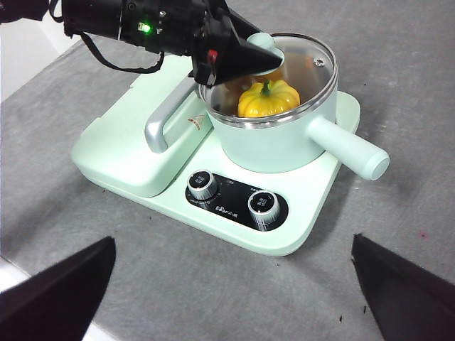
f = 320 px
**Question:** I need to line up with the mint-green base appliance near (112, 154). How far sideways? Tell me briefly.
**Answer:** Something like 16.3 cm left.

**Question:** How far forward is the mint-green base appliance, measured from the fingertips along where the gripper points? Tell me briefly.
**Answer:** 30.9 cm ahead.

